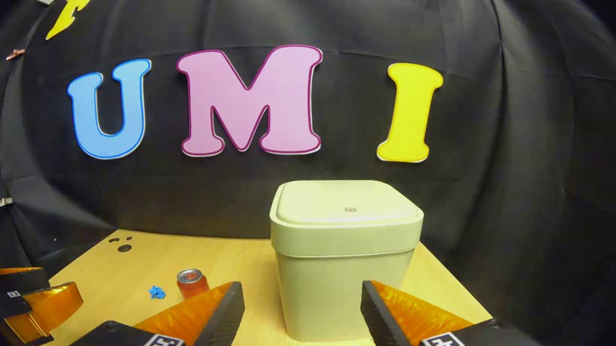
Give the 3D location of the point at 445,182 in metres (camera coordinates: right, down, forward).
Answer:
(0.406, 0.026, 0.638)

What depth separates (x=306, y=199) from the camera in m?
0.338

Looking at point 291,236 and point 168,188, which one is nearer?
point 291,236

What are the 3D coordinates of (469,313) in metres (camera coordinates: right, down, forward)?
(0.334, 0.318, 0.329)

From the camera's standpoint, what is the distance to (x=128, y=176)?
0.569 meters

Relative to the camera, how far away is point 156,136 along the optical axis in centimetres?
53.1

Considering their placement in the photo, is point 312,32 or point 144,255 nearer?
point 312,32

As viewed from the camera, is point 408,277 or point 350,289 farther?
point 408,277

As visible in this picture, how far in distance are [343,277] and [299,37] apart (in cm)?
54.3

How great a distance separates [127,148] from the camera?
522 millimetres

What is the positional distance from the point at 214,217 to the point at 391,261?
0.554 metres

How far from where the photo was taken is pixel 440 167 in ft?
2.036

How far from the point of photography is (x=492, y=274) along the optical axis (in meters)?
0.526

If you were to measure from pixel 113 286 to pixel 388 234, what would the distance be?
66.1 cm

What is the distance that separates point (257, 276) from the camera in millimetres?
540

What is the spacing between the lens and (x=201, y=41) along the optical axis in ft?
1.494

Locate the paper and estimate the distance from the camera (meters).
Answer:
[157, 292], 0.420 meters

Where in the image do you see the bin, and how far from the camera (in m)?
(339, 266), 0.265 m

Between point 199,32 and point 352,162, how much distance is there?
53.4 centimetres
